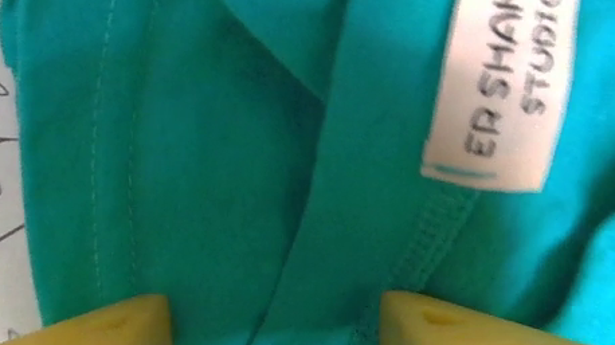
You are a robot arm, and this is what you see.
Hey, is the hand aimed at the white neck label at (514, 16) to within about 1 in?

no

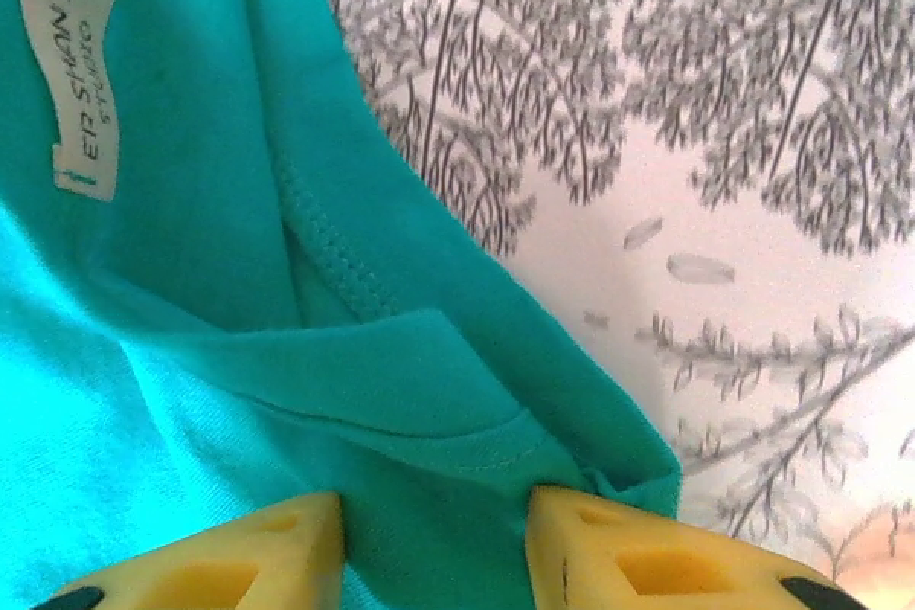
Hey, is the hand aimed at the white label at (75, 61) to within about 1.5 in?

no

